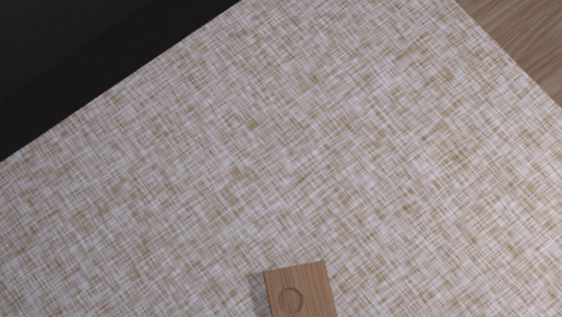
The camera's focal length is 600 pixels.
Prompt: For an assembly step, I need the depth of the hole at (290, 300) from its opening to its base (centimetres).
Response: 0.4

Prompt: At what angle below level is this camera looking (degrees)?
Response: 72

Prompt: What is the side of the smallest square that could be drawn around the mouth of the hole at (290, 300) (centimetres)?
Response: 3.1

